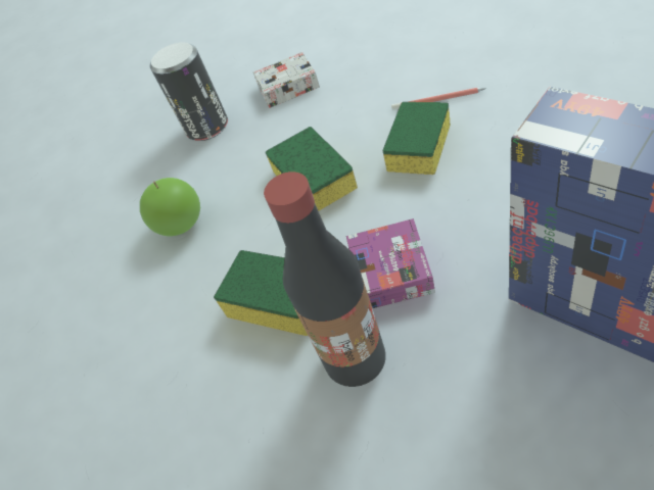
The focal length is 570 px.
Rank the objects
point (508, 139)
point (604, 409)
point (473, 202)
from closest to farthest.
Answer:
point (604, 409) → point (473, 202) → point (508, 139)

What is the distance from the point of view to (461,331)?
1.754 feet

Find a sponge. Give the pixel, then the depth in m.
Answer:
(417,138), 0.665 m

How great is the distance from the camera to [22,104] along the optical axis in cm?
101.4

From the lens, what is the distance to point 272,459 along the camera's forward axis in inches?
19.64

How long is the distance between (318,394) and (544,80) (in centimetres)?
49.5

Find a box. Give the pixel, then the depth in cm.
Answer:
(392, 262), 56.9 cm

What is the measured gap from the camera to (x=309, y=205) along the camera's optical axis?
0.372 m

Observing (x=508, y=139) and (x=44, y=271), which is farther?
(x=44, y=271)

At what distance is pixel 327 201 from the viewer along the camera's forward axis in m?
0.672

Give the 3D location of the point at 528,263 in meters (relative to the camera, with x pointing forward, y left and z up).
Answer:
(0.483, -0.170, -0.016)

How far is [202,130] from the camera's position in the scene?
0.800 meters

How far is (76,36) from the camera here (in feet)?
3.751

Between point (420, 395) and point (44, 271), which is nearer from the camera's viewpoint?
point (420, 395)

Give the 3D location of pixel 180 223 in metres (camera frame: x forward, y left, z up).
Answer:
(0.670, 0.172, 0.026)

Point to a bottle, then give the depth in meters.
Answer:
(325, 286), 0.413 meters

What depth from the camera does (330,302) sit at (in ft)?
1.381

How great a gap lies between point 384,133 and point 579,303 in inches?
13.85

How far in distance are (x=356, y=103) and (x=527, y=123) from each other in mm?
422

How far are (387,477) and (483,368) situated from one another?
0.417ft

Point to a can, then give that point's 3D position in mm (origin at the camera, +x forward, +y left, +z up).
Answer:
(189, 91), at (753, 181, 203)
